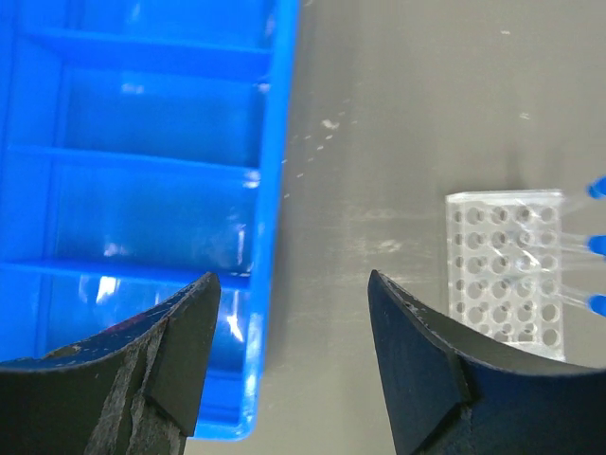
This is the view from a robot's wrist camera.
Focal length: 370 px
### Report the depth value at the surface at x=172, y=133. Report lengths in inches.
approx. 12.4 inches

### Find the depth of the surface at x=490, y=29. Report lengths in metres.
approx. 0.316 metres

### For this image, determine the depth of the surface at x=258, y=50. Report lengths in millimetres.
approx. 259 millimetres

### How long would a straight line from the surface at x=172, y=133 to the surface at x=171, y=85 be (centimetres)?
approx. 4.1 centimetres

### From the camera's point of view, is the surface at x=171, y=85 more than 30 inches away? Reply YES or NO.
NO

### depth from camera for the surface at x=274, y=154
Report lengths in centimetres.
approx. 23.1 centimetres

